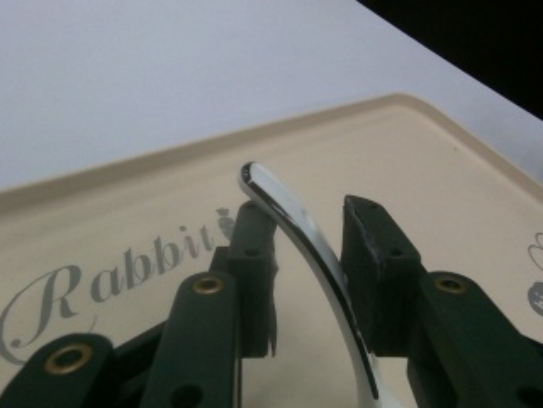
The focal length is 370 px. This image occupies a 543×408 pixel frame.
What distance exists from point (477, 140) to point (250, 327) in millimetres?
314

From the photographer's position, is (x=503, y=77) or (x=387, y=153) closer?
(x=387, y=153)

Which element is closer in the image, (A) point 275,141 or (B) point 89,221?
(B) point 89,221

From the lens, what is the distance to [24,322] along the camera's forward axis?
122 mm

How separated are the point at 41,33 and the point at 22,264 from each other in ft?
0.585

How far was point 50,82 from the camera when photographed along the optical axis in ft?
0.687

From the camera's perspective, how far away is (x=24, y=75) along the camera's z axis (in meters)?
0.206

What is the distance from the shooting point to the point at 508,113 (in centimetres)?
43.7

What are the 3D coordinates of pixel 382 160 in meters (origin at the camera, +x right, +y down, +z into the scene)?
(0.080, -0.031, 0.265)

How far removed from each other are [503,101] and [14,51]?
0.510m

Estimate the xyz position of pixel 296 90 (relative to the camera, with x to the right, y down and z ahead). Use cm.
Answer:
(2.0, -9.1, 29.8)

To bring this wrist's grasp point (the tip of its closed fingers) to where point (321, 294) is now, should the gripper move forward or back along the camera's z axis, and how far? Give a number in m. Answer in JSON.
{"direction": "forward", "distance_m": 0.056}

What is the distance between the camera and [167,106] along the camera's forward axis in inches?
9.05

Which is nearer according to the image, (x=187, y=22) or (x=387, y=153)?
(x=387, y=153)

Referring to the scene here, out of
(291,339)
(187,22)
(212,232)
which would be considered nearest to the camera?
(291,339)

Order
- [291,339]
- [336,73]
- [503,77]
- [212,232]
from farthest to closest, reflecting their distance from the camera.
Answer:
1. [503,77]
2. [336,73]
3. [212,232]
4. [291,339]

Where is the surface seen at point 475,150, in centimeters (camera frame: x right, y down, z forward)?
(17.8, -4.6, 31.8)

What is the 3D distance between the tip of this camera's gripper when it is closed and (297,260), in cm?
6.7

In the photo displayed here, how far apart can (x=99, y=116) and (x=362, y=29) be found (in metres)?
0.380

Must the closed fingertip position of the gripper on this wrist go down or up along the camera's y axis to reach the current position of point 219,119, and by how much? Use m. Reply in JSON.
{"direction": "up", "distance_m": 0.062}

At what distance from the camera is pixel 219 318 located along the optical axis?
0.207 ft

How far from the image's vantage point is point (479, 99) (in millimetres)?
435

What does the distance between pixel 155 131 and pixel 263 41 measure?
183mm

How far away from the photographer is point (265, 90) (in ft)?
0.924

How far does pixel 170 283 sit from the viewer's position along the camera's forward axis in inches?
5.85

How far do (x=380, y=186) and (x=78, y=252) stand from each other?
7.12 inches

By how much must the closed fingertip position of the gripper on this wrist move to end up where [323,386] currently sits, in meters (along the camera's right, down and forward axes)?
(0.010, 0.062, 0.027)
